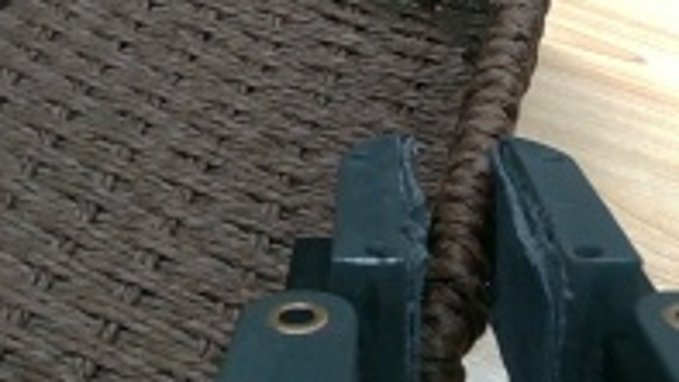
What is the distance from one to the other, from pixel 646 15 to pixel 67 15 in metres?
0.215

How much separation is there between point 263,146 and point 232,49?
3.8 cm

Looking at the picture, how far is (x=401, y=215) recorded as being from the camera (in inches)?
3.39

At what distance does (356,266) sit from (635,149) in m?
0.205

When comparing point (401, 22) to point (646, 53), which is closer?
point (401, 22)

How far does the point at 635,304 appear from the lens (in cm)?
7.2

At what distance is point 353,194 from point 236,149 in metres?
0.130

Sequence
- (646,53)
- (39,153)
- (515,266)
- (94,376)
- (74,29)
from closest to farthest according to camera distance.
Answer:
(515,266) < (94,376) < (39,153) < (74,29) < (646,53)

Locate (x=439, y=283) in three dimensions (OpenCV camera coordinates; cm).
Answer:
(1.3, 1.2, 9.6)

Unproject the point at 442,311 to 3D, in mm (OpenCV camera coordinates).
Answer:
(13, 15, 94)

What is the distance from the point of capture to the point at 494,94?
124 mm

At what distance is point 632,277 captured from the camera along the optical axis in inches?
2.96

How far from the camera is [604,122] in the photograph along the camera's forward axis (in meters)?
0.260

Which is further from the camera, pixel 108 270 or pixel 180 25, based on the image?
pixel 180 25

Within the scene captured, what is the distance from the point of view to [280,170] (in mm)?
212

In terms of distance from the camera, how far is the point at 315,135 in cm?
21.8

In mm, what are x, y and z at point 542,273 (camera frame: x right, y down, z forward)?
(22, 9, 80)

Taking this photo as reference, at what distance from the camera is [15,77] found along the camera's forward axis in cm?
23.7

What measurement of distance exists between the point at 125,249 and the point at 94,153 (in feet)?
0.114

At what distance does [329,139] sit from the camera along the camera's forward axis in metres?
0.217

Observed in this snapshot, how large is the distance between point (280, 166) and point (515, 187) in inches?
4.91

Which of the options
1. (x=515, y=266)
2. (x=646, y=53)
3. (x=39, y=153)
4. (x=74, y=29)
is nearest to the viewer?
(x=515, y=266)

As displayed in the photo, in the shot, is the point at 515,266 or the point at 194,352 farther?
the point at 194,352
